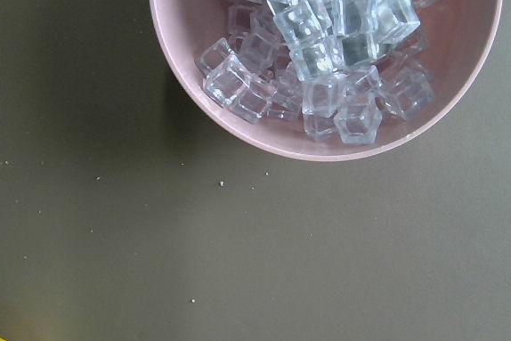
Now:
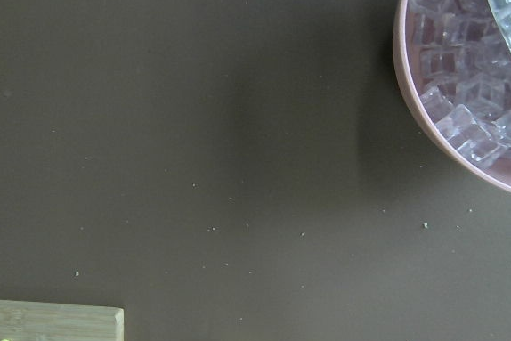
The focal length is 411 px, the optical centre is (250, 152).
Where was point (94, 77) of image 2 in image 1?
out of view
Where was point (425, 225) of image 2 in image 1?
[221, 183]
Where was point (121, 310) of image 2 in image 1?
out of view
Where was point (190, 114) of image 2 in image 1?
out of view
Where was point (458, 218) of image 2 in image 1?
[255, 180]
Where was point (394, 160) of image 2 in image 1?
[198, 115]
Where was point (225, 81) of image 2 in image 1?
[34, 10]
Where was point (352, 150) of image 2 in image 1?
[157, 98]
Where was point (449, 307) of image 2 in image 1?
[236, 267]
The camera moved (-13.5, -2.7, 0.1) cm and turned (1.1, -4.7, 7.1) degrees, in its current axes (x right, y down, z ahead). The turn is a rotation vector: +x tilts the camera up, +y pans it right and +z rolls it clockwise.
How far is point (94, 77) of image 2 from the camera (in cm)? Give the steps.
Match in image 1: out of view, so can't triangulate
Estimated depth ~ 34.2 cm
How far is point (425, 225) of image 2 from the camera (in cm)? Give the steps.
Match in image 1: (221, 183)
Lens distortion: small
Without the rotation = (221, 183) rotated by (-1.1, 4.7, -7.1) degrees = (259, 192)
Shift in x = 259 - 425 = -166 px
Pixels from centre = 259 - 250 = 9 px
Depth = (focal length * move right - pixels from centre * move ahead) / shift = (411 * (-13.5) - 9 * 0.1) / (-166) = (-5548.5 - 0.9) / (-166) = -5549.4 / (-166) = 33.4 cm
